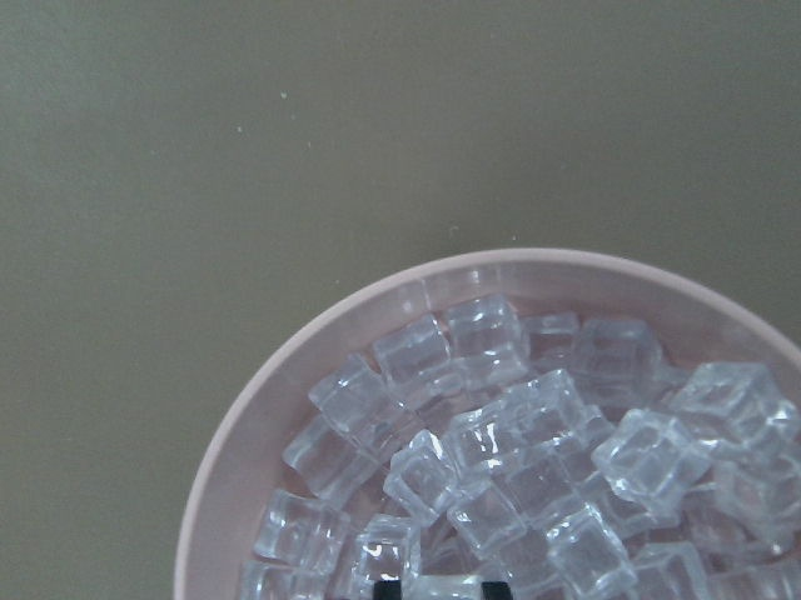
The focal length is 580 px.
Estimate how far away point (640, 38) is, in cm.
25.1
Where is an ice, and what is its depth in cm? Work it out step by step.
Location: (652, 459)
Opposite edges: (620, 497), (684, 426)
Apparent span = sqrt((684 - 620)**2 + (497 - 426)**2) = 96 px
Physical span ~ 3.1 cm
Depth = focal length * physical span / apparent span = 580 * 3.1 / 96 = 18.7 cm
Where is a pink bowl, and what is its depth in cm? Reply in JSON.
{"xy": [702, 325], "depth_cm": 17.7}
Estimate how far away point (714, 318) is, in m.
0.172
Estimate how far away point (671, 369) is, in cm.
19.2
